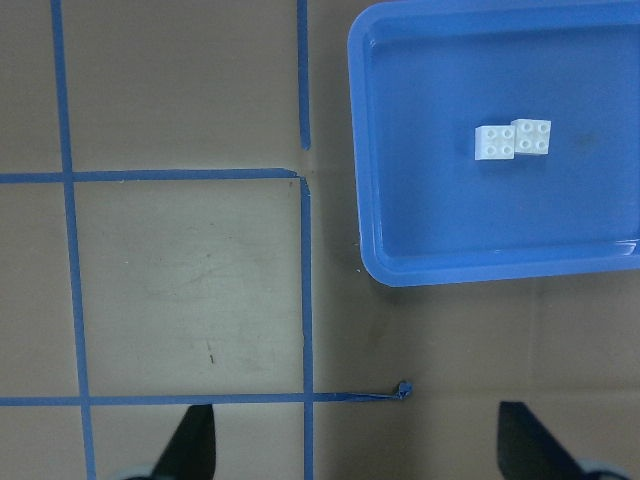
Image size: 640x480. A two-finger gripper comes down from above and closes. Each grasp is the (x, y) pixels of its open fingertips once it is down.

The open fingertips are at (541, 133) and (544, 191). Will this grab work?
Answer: No

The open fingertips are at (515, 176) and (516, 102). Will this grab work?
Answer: Yes

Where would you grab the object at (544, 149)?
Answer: [[508, 110], [510, 168]]

